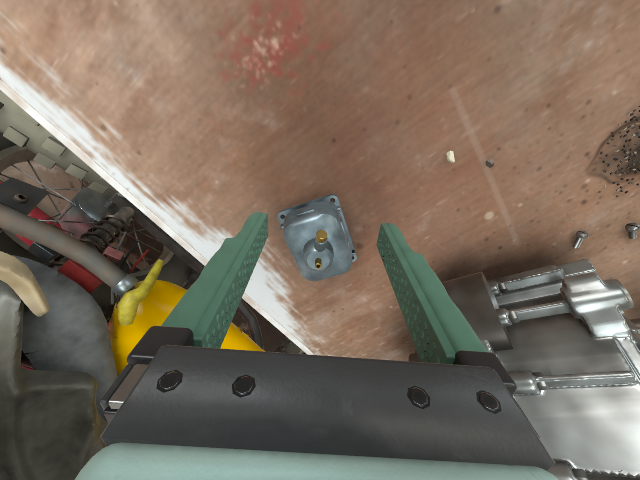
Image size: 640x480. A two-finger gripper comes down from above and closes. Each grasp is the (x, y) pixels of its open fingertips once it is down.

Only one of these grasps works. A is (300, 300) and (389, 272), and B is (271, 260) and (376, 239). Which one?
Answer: B

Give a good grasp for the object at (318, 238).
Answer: [[280, 252], [361, 227]]

